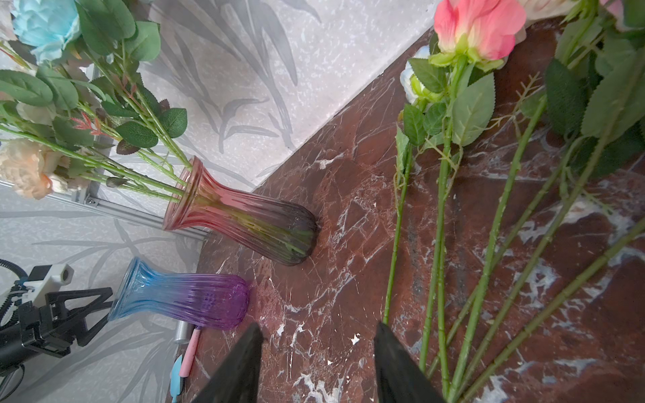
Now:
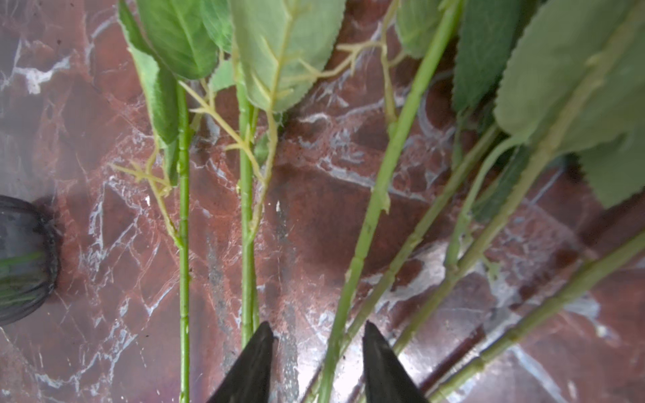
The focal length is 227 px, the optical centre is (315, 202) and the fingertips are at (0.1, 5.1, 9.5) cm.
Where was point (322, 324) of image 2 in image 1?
[484, 254]
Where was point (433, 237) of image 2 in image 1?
[560, 197]
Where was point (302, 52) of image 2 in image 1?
[475, 123]
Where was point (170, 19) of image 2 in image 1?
[411, 125]
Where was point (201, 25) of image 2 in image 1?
[422, 126]
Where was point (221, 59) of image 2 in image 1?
[427, 138]
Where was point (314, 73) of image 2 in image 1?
[481, 129]
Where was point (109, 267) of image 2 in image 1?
[345, 240]
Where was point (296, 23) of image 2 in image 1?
[473, 115]
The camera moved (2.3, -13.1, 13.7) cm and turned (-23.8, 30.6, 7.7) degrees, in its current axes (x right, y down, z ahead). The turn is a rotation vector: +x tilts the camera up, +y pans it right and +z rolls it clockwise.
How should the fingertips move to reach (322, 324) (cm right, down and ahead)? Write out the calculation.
In image 1: (484, 254)
Lens distortion: small
Corrected for the turn = (484, 254) rotated by (23.8, -30.6, -7.7) degrees = (337, 144)
Disparity in y = 144 − 324 = -180 px
Pixels from centre = 144 − 202 = -58 px
Depth = (focal length × move down − pixels from centre × move ahead) / disparity = (227 × (-13.1) − (-58) × 13.7) / (-180) = (-2973.7 − (-794.6)) / (-180) = -2179.1 / (-180) = 12.1 cm
Right of the camera ≈ 0.4 cm
Down from the camera ≈ 6.0 cm
Offset = (right, down, depth) − fingertips = (0.4, 6.0, 12.1) − (0.1, 5.1, 9.5) = (0.3, 0.9, 2.6) cm
Is that point where the fingertips would close? no
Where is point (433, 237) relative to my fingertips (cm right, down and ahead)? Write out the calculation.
In image 1: (560, 197)
Lens distortion: small
Corrected for the turn = (560, 197) rotated by (23.8, -30.6, -7.7) degrees = (387, 92)
Disparity in y = 92 − 237 = -145 px
Pixels from centre = 92 − 202 = -110 px
Depth = (focal length × move down − pixels from centre × move ahead) / disparity = (227 × (-13.1) − (-110) × 13.7) / (-145) = (-2973.7 − (-1507)) / (-145) = -1466.7 / (-145) = 10.1 cm
Right of the camera = (x − centre x) × depth / focal length = (433 − 315) × 10.1 / 227 = 5.3 cm
Down from the camera = (y − centre y) × depth / focal length = (237 − 202) × 10.1 / 227 = 1.6 cm
Offset = (right, down, depth) − fingertips = (5.3, 1.6, 10.1) − (0.1, 5.1, 9.5) = (5.2, -3.5, 0.6) cm
Is that point where the fingertips would close? no
